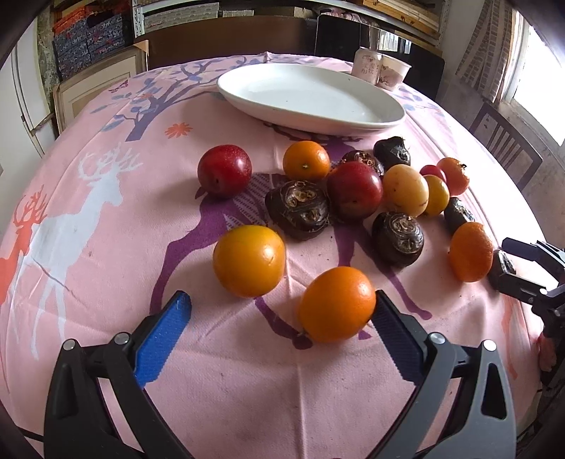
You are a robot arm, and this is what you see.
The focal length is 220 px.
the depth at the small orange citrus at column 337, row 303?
90 millimetres

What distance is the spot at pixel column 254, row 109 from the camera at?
182 millimetres

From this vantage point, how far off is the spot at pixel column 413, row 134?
261 millimetres

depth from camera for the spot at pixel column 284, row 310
116 millimetres

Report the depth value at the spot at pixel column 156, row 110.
241 millimetres

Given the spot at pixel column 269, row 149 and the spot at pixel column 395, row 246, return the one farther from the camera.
The spot at pixel column 269, row 149

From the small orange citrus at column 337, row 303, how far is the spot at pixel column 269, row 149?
154 millimetres

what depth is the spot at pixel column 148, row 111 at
242 millimetres

